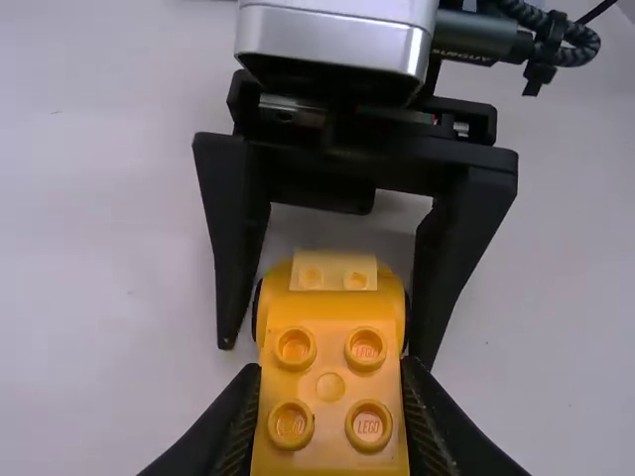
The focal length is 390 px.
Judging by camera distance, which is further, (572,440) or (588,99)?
(588,99)

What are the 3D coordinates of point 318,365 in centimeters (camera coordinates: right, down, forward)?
(-0.2, 2.8, 8.8)

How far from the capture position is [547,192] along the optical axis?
22.9 cm

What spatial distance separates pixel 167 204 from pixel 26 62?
0.643 feet

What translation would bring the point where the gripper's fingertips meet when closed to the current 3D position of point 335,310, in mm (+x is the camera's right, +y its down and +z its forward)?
(2, -17, 3)

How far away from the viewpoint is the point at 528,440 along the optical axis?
5.83 inches

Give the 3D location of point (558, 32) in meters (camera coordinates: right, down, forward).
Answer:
(0.073, -0.066, 0.121)

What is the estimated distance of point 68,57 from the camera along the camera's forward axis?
297mm

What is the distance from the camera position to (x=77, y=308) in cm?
17.3

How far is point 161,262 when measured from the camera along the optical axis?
0.622ft

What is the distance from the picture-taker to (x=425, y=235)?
6.66 inches

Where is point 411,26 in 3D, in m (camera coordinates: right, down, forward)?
(0.018, -0.045, 0.080)

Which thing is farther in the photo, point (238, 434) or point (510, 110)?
point (510, 110)

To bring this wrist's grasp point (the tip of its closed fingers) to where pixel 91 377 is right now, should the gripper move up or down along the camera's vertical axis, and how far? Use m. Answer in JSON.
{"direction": "down", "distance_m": 0.021}

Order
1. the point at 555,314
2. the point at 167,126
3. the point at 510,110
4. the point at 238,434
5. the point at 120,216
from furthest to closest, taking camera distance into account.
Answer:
the point at 510,110 → the point at 167,126 → the point at 120,216 → the point at 555,314 → the point at 238,434

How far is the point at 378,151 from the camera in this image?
13.6 centimetres

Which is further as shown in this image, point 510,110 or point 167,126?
point 510,110

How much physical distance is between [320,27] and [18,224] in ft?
0.660

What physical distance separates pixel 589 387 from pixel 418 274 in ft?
0.282

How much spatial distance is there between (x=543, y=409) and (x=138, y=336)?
0.563ft

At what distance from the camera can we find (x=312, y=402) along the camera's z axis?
83mm

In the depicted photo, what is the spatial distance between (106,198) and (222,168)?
0.115 meters

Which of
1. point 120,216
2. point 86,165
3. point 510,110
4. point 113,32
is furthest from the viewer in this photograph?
point 113,32

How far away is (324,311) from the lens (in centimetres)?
9.7

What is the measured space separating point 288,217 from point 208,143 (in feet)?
0.267

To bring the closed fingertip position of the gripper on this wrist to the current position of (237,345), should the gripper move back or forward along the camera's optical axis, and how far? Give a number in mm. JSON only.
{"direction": "forward", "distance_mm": 71}

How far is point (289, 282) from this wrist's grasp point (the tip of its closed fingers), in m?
0.052
